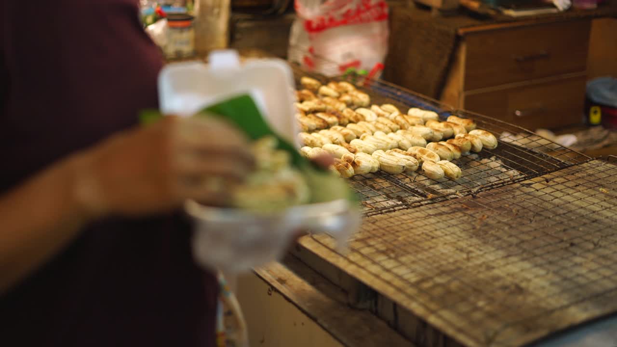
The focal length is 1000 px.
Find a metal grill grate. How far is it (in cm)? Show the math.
Position in the image: (472, 166)
Opposite edges: (297, 83), (588, 159)
Size in pixels = √((588 - 297)² + (159 - 83)²) = 301 px
True size ≈ 55.3 cm
Distance = focal length × true size / size in pixels = 1000 × 55.3 / 301 = 183.7 cm
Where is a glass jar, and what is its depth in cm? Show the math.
Position in the image: (180, 35)
Opposite edges: (180, 13), (180, 57)
Size in pixels = 57 - 13 = 44 px
True size ≈ 11.1 cm
Distance = focal length × true size / size in pixels = 1000 × 11.1 / 44 = 252.3 cm
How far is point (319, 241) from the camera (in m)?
1.525
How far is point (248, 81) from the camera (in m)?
1.156
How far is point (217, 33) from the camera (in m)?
2.711
